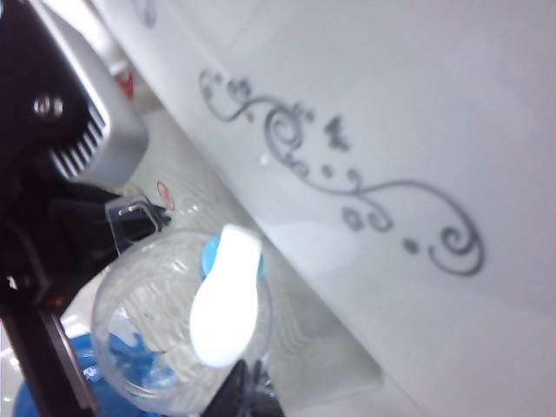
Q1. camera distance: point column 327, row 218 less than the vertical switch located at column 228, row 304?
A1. Yes.

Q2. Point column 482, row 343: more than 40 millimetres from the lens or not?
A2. Yes.

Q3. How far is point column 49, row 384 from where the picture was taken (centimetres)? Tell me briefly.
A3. Along the camera's viewing axis, point column 49, row 384 is 15.0 centimetres out.

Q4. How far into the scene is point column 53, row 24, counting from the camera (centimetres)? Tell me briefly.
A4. The camera sees point column 53, row 24 at a depth of 12.4 centimetres.

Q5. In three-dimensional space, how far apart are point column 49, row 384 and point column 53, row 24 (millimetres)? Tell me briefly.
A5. Measured point to point, point column 49, row 384 and point column 53, row 24 are 129 millimetres apart.

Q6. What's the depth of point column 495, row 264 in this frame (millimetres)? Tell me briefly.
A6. The camera sees point column 495, row 264 at a depth of 70 millimetres.

